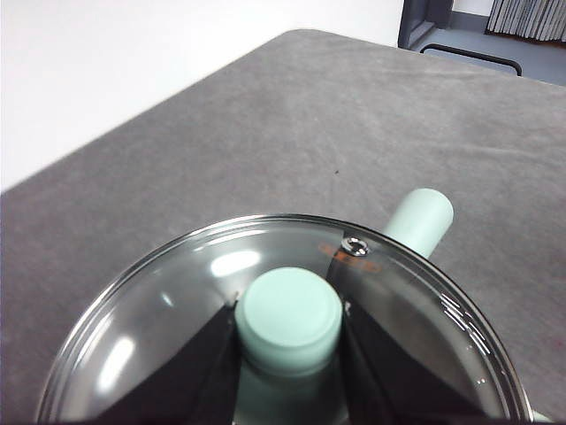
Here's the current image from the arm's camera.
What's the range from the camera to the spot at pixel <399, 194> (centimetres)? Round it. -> The depth is 43 centimetres.
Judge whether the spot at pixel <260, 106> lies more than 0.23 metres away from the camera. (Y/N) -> Y
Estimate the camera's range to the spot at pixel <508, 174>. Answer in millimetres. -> It's 454 millimetres away.
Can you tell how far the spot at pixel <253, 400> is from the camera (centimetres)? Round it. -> Roughly 11 centimetres from the viewpoint.
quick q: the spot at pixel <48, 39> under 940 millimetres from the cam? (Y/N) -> Y
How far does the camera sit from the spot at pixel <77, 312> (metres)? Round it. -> Somewhere near 0.33 metres.
